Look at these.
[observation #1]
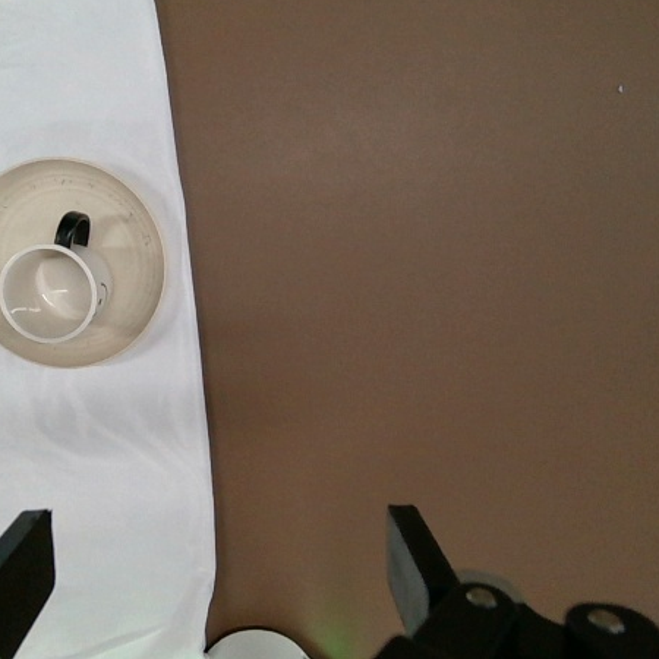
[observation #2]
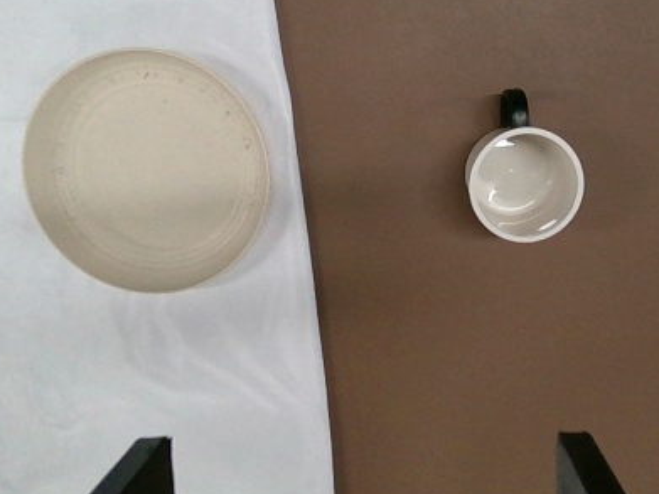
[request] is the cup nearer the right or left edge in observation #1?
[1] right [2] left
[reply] 2
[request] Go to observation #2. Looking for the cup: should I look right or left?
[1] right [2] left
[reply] 1
